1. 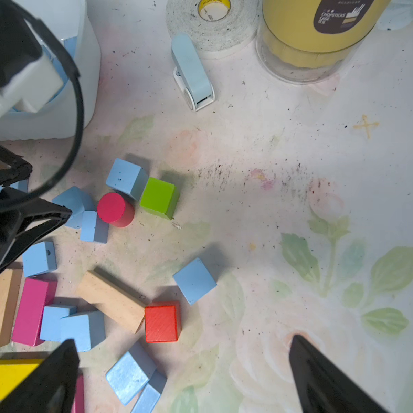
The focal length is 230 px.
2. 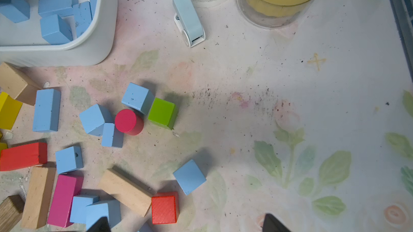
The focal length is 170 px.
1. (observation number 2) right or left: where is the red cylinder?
left
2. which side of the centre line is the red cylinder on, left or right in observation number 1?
left
